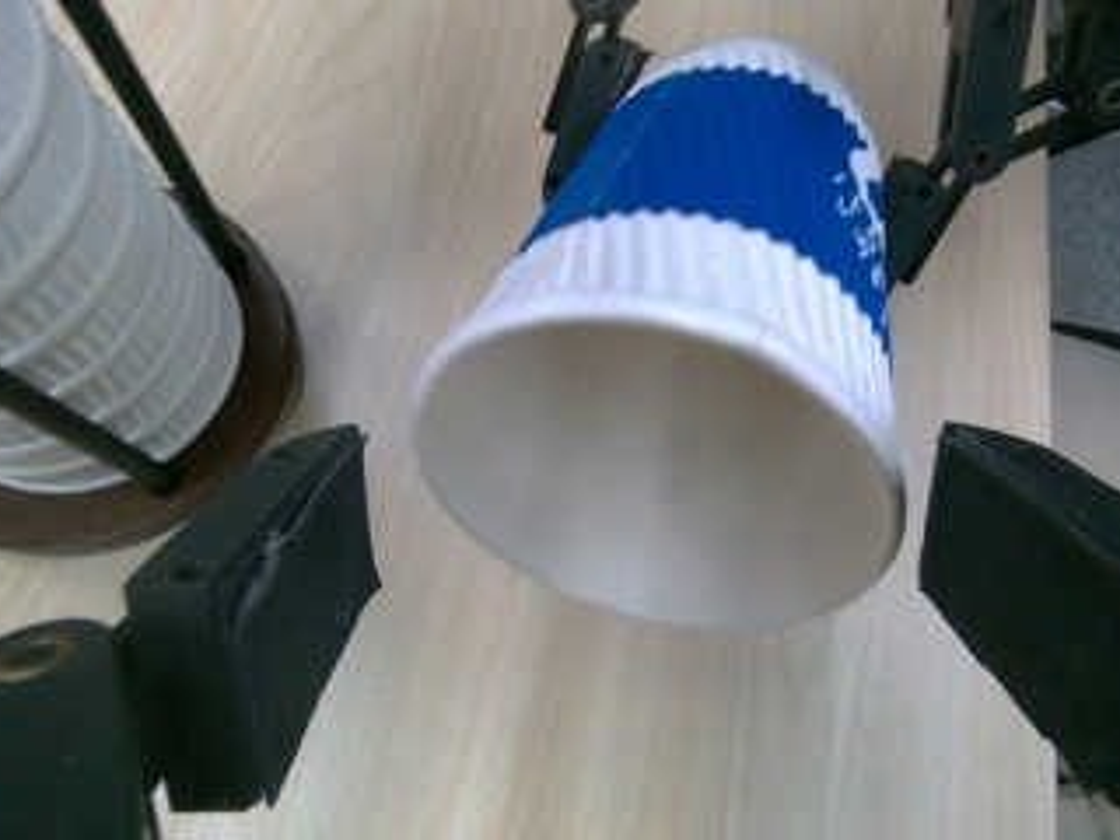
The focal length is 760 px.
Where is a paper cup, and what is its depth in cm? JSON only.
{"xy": [670, 292], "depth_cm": 8.8}
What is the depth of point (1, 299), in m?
0.123
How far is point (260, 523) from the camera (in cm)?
7.5
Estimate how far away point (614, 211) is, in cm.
10.3
